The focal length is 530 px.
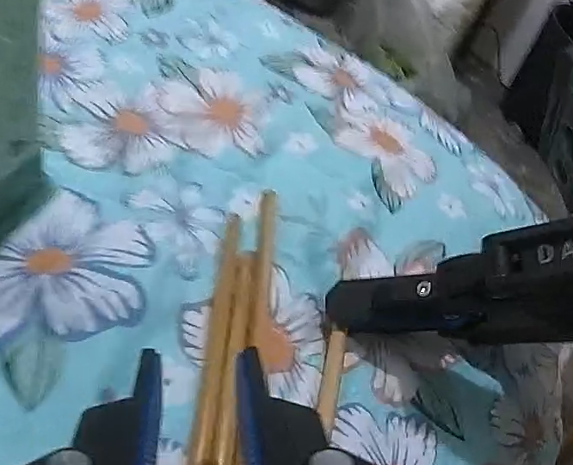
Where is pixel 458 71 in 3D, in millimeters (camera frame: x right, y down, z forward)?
(613, -553, 1728)

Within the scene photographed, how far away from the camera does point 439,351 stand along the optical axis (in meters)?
0.215

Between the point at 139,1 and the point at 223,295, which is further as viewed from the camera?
the point at 139,1

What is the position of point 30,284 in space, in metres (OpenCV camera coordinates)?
(-0.088, 0.018, 0.167)

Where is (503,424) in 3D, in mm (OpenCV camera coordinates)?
(97, 81, 206)

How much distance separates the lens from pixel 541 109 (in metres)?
1.522

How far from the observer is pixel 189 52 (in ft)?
0.958

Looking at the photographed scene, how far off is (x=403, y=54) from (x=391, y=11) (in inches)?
4.53

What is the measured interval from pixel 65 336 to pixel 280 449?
10.5 cm

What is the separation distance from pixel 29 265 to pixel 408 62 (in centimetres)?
126.9

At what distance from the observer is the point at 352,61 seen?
14.01 inches

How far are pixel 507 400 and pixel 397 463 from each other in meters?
0.073

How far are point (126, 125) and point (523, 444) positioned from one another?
0.769ft

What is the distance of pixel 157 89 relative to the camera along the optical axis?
26.1 centimetres

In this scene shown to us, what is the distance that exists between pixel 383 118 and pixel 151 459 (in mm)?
272

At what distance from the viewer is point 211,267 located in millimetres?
202

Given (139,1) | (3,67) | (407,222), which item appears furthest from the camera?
(139,1)

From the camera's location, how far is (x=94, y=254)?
184 mm

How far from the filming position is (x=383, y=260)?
23.8cm

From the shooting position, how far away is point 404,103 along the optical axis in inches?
13.53

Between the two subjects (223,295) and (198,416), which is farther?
(223,295)

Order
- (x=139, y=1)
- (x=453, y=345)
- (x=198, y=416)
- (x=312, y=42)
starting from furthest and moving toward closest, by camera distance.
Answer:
(x=312, y=42)
(x=139, y=1)
(x=453, y=345)
(x=198, y=416)

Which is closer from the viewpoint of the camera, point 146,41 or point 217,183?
point 217,183
